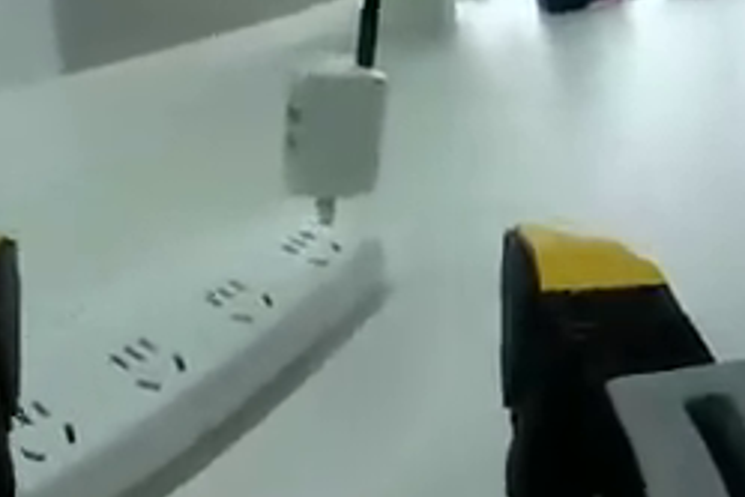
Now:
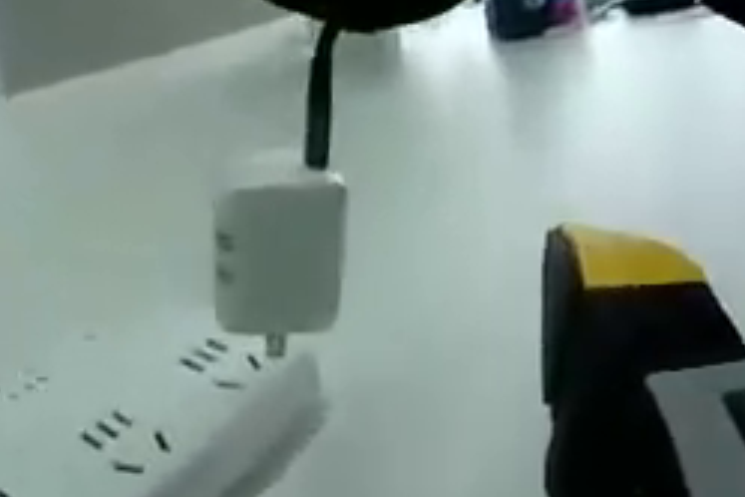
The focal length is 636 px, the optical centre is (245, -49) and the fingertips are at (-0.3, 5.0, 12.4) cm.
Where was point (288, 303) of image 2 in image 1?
[340, 170]
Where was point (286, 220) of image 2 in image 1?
[341, 102]
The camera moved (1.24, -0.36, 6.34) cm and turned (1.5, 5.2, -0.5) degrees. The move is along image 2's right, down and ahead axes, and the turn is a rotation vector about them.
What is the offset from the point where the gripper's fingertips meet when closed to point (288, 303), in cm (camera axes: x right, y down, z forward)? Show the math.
In image 1: (340, 170)
Lens distortion: too large to triangulate
Estimated depth ≈ 15.5 cm
Right of the camera ≈ 1.2 cm
Down from the camera ≈ 9.6 cm
From the fingertips = (right, down, depth) - fingertips = (1.2, 9.6, 15.5) - (-0.3, 5.0, 12.4) = (1.5, 4.6, 3.1) cm
If I closed now, would that point be between the fingertips? no
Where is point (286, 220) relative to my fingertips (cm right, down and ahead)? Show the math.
In image 1: (341, 102)
Lens distortion: too large to triangulate
Estimated depth ≈ 15.7 cm
Right of the camera ≈ 1.1 cm
Down from the camera ≈ 7.1 cm
From the fingertips = (right, down, depth) - fingertips = (1.1, 7.1, 15.7) - (-0.3, 5.0, 12.4) = (1.4, 2.1, 3.3) cm
If I closed now, would that point be between the fingertips? no
